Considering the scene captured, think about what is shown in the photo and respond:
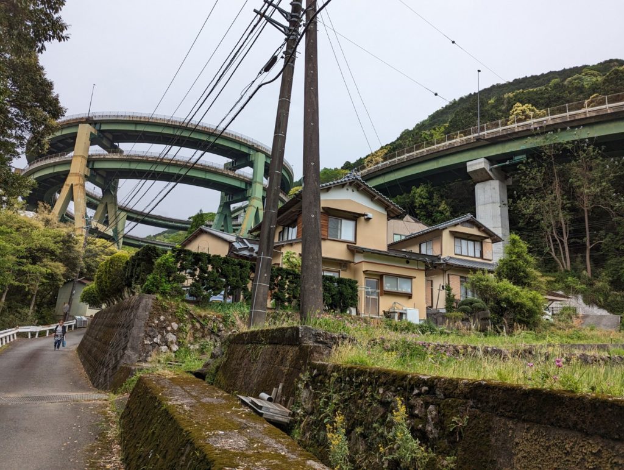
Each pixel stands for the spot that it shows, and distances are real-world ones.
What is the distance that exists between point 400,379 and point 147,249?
508 inches

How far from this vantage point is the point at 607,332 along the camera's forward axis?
651 inches

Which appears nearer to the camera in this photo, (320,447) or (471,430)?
(471,430)

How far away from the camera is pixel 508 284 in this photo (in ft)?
61.8

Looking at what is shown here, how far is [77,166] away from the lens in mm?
56250

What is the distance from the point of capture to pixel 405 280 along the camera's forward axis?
24.2 m

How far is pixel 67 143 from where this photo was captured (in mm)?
64812

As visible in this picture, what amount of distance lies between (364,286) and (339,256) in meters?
2.33

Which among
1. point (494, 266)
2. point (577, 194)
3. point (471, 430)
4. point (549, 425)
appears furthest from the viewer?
point (577, 194)

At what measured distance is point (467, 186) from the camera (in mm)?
51500

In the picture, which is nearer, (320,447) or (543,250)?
(320,447)

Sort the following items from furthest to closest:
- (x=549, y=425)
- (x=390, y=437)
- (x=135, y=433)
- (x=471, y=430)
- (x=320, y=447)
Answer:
(x=135, y=433) > (x=320, y=447) > (x=390, y=437) > (x=471, y=430) > (x=549, y=425)

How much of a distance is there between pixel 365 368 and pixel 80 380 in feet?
43.9

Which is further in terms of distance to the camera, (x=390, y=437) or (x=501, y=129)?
(x=501, y=129)

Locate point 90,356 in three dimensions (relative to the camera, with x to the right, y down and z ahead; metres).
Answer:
(-9.16, 5.01, 16.41)

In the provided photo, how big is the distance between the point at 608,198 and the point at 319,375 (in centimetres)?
4263

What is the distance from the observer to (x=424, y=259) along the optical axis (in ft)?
81.5

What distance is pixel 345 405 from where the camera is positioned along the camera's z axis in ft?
11.5

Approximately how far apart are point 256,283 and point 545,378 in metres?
8.00

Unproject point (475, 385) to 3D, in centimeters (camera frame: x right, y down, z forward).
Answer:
(98, 90, 238)

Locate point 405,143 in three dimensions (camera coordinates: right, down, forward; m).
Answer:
(14.13, -13.81, 59.94)

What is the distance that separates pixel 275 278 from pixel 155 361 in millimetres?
5930

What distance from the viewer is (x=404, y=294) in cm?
2362
